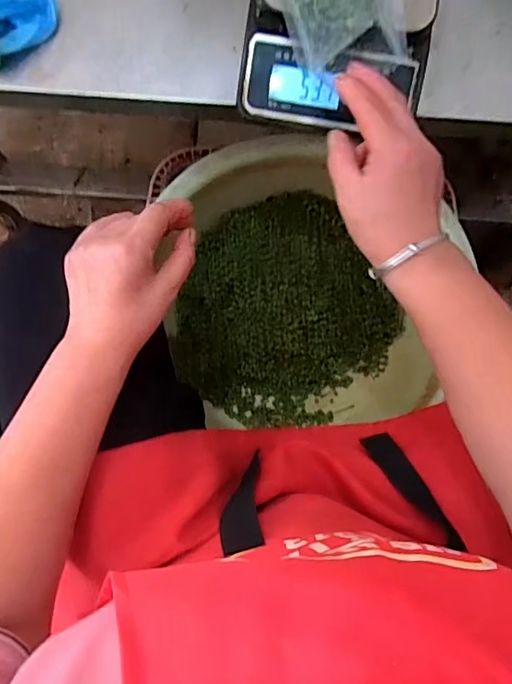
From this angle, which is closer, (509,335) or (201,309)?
(509,335)

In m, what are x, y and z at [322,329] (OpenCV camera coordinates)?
(0.084, -0.014, 0.672)

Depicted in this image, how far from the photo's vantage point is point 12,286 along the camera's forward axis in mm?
404

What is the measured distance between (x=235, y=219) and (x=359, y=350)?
23.3 centimetres

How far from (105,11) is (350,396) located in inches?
19.47

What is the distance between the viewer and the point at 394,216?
0.37 metres

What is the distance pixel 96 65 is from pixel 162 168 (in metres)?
0.14

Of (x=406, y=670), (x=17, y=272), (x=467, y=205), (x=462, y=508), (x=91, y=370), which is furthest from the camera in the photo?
(x=467, y=205)

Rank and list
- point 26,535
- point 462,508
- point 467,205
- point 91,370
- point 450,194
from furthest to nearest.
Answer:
point 467,205, point 450,194, point 462,508, point 91,370, point 26,535

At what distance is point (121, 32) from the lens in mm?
483

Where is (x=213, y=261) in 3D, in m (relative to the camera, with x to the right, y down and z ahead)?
(-0.055, -0.100, 0.661)

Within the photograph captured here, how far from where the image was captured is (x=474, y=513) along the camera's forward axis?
44.8 cm

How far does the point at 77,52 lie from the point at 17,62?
0.176ft

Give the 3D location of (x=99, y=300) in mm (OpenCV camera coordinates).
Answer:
(-108, -28, 354)

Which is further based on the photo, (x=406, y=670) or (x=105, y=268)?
(x=105, y=268)

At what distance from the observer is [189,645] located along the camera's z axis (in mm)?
202

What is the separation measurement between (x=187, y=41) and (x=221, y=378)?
14.18 inches

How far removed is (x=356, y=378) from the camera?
69.6cm

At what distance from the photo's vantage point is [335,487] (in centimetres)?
46.2

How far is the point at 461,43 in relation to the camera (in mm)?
511

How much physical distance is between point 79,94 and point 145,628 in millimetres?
445

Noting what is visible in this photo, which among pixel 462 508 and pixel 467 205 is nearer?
pixel 462 508

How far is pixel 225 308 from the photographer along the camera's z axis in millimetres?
653
